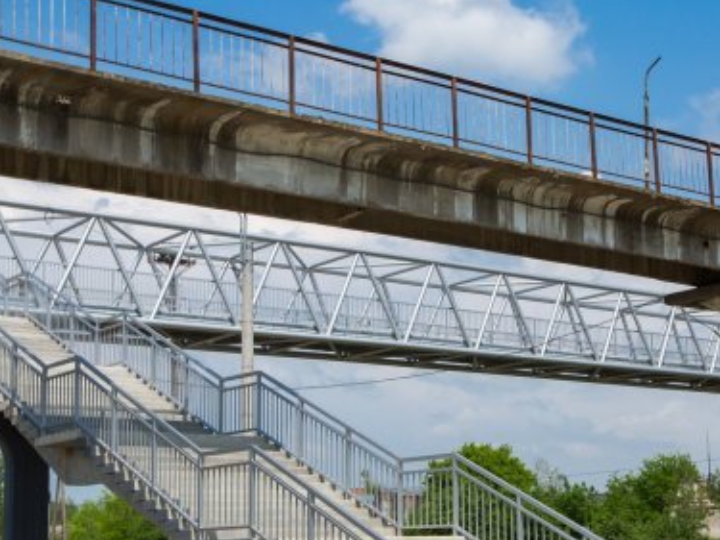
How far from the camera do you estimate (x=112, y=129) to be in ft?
67.0

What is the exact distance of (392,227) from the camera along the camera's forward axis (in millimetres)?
24285

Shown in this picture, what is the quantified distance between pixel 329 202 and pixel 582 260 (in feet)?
22.1

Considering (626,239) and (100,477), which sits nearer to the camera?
(100,477)

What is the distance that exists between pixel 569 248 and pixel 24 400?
34.9 feet

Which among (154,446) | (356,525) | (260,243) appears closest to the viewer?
(356,525)

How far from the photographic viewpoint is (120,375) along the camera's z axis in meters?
25.0

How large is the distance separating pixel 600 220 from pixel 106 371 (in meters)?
9.68

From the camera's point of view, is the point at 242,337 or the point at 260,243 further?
the point at 260,243

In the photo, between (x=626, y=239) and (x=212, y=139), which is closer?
(x=212, y=139)

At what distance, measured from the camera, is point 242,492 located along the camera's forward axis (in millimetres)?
18204

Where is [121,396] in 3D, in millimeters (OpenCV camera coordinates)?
(-3333, 1784, 20092)

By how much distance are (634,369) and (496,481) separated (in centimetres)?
3026

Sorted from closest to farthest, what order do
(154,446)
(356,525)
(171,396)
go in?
(356,525), (154,446), (171,396)

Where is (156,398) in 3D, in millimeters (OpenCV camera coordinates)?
(-3397, 2158, 23911)

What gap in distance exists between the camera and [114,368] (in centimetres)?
2542

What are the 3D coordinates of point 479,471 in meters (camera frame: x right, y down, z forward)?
(1.63, 2.76, 19.18)

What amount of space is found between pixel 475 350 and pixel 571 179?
18032 mm

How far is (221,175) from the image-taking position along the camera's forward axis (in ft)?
70.2

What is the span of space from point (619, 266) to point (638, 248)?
1.71ft

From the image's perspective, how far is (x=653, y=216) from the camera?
92.1 feet

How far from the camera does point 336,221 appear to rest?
2362 cm

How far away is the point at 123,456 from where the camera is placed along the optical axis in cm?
1959
